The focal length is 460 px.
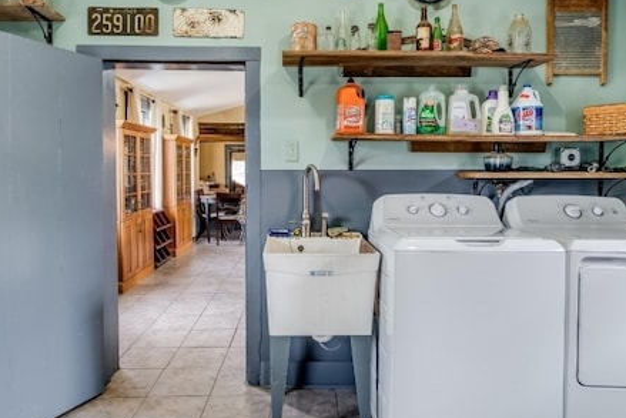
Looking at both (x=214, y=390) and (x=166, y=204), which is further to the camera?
(x=166, y=204)

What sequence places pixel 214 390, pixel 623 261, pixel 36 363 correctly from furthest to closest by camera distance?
pixel 214 390 > pixel 36 363 > pixel 623 261

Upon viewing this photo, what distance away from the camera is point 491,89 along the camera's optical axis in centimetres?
243

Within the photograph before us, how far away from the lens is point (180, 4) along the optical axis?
7.73ft

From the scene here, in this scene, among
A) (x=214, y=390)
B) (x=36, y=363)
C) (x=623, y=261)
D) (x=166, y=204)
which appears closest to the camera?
(x=623, y=261)

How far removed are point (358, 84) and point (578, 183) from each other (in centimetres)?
133

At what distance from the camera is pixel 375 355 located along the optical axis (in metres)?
2.07

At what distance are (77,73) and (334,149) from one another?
1365mm

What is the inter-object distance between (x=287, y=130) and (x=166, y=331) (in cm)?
188

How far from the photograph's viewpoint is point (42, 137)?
2.06 metres

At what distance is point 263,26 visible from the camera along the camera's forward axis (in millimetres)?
2380

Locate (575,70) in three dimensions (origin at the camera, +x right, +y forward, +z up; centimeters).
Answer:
(142, 244, 75)

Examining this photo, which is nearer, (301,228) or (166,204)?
(301,228)

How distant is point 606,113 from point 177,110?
641cm

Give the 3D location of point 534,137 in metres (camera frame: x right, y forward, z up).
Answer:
(1.08, 2.23, 0.35)

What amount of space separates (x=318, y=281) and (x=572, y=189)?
5.19 ft

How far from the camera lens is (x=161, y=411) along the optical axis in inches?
91.2

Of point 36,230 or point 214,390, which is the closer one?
point 36,230

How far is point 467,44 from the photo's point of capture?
234 cm

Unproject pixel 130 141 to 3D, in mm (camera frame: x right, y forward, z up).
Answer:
(-1946, 4770, 720)

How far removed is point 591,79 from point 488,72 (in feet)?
1.86

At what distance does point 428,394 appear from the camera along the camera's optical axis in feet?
5.91

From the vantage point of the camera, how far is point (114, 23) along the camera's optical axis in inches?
92.1
